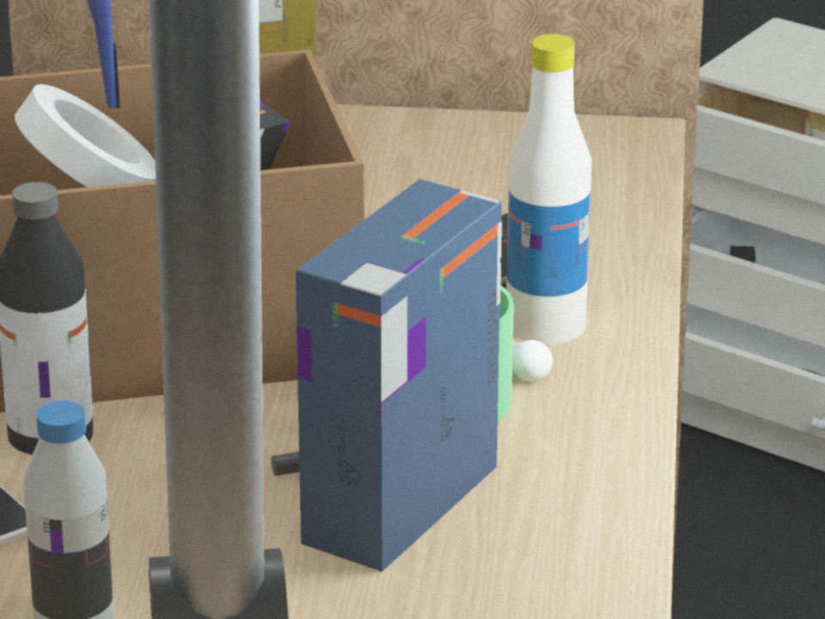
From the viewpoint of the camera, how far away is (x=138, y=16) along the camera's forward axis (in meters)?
2.616

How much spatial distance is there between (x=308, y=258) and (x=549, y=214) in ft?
0.593

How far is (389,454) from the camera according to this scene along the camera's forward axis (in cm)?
194.4

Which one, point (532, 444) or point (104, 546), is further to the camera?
point (532, 444)

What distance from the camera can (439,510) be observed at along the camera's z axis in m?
2.029

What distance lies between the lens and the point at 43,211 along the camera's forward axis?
6.658ft

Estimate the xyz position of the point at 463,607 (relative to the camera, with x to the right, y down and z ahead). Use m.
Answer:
(0.033, 0.192, 1.945)

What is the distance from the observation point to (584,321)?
2.258 metres

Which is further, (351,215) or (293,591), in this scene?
(351,215)

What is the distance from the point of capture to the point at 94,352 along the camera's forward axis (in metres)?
2.148

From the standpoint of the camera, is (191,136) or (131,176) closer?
(191,136)

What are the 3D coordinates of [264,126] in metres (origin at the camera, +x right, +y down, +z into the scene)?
(-0.106, -0.130, 2.149)

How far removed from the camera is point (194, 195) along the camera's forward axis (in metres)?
1.444

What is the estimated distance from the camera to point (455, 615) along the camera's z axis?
1.936 meters

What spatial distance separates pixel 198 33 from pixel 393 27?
1221 millimetres

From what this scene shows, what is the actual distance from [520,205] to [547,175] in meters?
0.035

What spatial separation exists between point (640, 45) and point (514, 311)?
42.7 centimetres

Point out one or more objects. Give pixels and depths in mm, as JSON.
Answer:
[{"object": "bottle", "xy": [41, 317], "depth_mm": 2050}]
